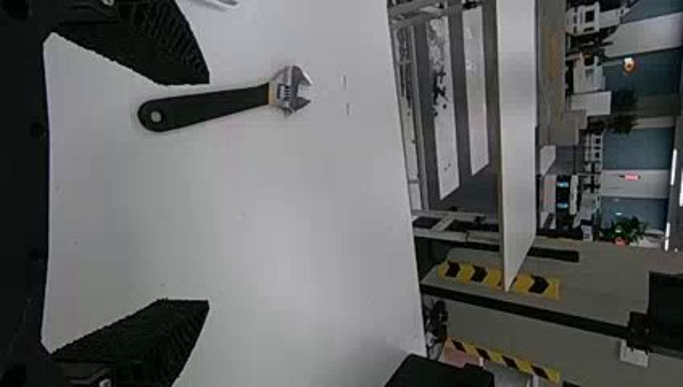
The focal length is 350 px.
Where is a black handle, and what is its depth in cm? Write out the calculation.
Location: (171, 113)
Opposite edges: (202, 94), (206, 120)
Size in the image = √((206 - 202)² + (120 - 94)²) = 26 px
Physical size ≈ 2.2 cm
Distance from the camera = focal length · physical size / size in the image = 350 · 2.2 / 26 = 29.6 cm
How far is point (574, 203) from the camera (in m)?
4.372
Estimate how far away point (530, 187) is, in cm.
152.0
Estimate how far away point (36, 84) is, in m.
0.088
